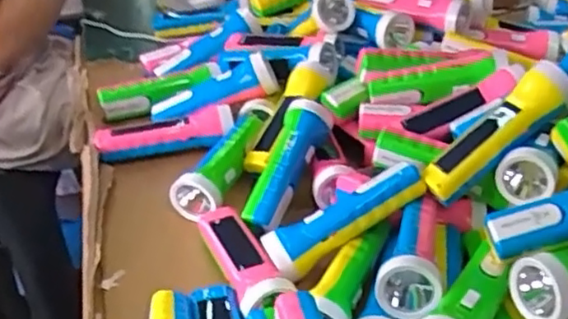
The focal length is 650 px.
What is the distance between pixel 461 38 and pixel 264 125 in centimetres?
28.6

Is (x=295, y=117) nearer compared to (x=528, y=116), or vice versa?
(x=528, y=116)

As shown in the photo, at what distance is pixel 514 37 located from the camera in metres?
0.927

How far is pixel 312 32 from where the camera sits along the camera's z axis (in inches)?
36.39

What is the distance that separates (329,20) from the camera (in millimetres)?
913

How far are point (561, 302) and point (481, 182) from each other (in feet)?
0.647

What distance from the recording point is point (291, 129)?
772 mm

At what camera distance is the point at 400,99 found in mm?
770

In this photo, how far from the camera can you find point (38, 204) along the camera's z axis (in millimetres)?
1349

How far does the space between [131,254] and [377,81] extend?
0.399m

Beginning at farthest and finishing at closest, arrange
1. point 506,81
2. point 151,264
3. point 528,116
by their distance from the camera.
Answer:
point 151,264
point 506,81
point 528,116

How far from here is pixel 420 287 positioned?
20.57 inches

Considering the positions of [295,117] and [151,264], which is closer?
[295,117]

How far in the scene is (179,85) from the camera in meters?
0.933

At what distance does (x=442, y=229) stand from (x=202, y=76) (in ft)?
1.385

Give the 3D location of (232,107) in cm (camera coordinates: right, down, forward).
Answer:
(-6.1, -6.3, 85.6)

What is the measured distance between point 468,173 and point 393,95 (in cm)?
19.4

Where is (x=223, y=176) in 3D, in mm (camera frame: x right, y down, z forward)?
(-64, 21, 737)

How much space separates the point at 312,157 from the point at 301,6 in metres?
0.413

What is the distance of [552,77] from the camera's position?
611 millimetres

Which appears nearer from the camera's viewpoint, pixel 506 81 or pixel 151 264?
pixel 506 81

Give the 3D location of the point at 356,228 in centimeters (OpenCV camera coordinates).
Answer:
(7.1, 6.6, 61.6)

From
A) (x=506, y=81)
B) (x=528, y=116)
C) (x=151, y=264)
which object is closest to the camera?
(x=528, y=116)
